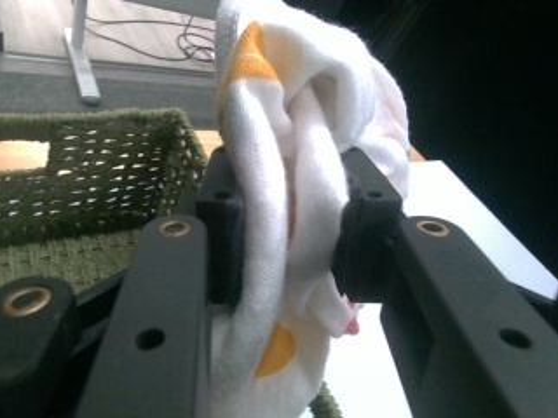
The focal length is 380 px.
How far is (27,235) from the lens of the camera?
273mm

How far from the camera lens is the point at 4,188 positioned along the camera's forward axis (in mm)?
239

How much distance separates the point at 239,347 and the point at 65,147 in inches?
8.53

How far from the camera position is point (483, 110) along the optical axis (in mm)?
1239

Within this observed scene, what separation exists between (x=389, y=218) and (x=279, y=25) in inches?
2.18

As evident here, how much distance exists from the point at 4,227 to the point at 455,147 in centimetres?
134.5

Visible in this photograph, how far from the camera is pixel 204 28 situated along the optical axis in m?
2.329

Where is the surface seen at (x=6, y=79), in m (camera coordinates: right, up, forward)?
(-0.988, 0.471, 1.301)

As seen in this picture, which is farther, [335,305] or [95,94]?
[95,94]

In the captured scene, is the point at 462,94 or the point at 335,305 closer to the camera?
the point at 335,305

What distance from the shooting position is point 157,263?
2.64 inches

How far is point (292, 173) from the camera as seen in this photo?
0.315ft

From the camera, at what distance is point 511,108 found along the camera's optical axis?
3.839 ft

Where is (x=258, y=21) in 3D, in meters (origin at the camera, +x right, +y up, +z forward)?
(-0.005, 0.048, 0.097)

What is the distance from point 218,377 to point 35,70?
170.8cm

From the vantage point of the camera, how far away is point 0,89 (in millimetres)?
1258

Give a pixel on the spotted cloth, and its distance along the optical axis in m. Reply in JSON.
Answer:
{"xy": [297, 157], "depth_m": 0.096}

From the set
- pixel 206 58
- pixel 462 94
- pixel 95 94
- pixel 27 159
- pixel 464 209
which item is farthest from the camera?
pixel 206 58
